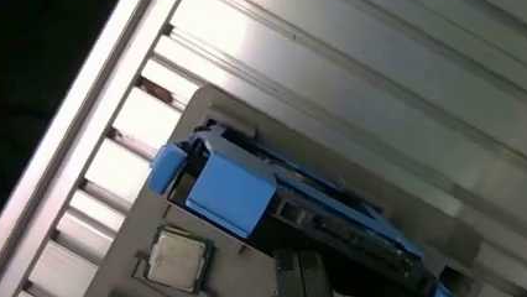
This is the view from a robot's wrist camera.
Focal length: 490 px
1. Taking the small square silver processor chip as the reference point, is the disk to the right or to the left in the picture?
right
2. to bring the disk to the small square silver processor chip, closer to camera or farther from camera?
farther
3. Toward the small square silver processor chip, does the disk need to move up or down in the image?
down
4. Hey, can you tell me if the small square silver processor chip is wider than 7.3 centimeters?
no
